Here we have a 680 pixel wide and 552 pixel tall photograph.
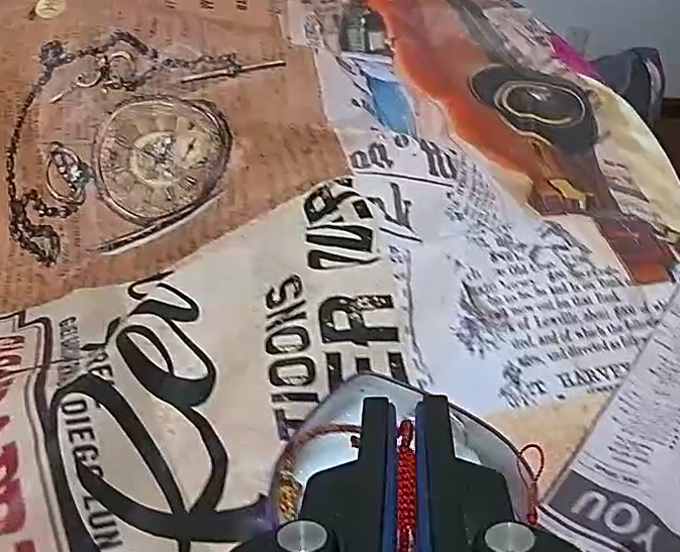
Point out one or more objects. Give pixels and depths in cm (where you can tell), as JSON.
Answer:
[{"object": "newspaper-print blanket", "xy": [407, 214], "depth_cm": 42.4}, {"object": "red beaded cord", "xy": [404, 499]}, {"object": "tin", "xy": [489, 447], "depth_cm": 23.9}]

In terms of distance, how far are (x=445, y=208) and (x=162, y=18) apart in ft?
1.178

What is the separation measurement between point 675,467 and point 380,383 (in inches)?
5.73

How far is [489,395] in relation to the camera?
0.296 metres

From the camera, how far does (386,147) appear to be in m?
0.483

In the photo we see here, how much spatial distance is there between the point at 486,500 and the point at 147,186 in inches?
18.88

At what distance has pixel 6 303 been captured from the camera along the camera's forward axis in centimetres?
44.8

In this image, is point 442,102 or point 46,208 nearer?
point 46,208

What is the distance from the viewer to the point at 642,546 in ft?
0.730

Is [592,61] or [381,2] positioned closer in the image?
[381,2]

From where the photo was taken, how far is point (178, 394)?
30.4 cm

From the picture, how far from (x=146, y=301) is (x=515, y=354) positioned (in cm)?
20.4

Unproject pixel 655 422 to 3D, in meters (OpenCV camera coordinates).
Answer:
(0.155, 0.075, 0.276)

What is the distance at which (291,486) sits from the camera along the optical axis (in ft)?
0.727

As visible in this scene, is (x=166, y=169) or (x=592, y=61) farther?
(x=592, y=61)

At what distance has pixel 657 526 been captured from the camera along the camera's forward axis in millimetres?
229

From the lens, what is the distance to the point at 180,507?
0.256m

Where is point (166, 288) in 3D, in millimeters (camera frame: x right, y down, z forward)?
(-101, 7, 352)
